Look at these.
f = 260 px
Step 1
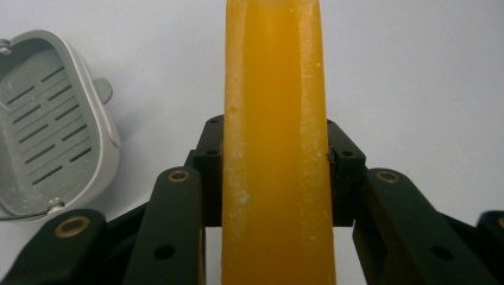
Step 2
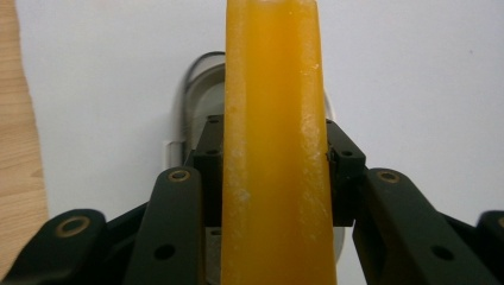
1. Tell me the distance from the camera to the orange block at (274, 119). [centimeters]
8.2
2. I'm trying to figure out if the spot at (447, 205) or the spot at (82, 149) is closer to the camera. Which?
spot at (82, 149)
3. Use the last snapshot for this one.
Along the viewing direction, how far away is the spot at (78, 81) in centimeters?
17.2
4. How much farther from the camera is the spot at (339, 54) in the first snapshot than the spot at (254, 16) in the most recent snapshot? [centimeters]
15.5
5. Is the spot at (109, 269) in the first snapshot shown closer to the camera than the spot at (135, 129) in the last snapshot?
yes
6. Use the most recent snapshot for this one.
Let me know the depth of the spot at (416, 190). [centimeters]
6.8
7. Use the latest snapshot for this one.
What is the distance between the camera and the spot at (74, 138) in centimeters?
16.4
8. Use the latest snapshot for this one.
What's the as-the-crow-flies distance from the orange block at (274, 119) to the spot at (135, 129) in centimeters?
12.4
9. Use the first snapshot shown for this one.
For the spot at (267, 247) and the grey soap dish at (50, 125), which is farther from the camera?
grey soap dish at (50, 125)
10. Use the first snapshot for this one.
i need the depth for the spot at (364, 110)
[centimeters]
23.1
